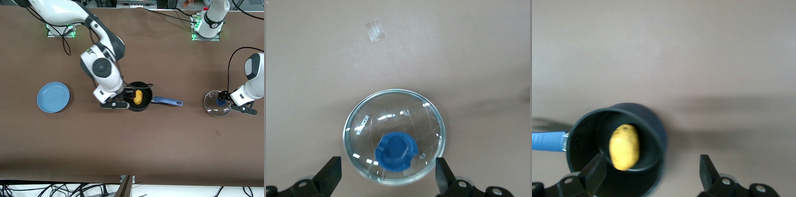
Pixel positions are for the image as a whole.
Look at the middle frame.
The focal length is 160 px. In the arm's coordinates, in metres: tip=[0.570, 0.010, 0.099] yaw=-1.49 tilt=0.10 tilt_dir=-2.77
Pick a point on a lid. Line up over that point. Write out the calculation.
Lid: at (398, 119)
Going straight down, the gripper lands at: (390, 134)
Offset right in the image ≈ 0.012 m
Offset up in the image ≈ 0.010 m
Image right, in the arm's axes = (cos(yaw), sin(yaw)) = (cos(-1.49), sin(-1.49)) = (0.081, -0.997)
Image up, in the arm's axes = (-sin(yaw), cos(yaw)) = (0.997, 0.081)
Move = offset right × image right + offset up × image up = 0.012 × (0.081, -0.997) + 0.010 × (0.997, 0.081) = (0.011, -0.011) m
New position = tip + move = (0.570, 0.010) + (0.011, -0.011) = (0.581, -0.001) m
Length of the move = √(0.011² + (-0.011)²) = 0.016 m
Lined up to begin with (within 0.02 m)? 0.016 < 0.02, so yes
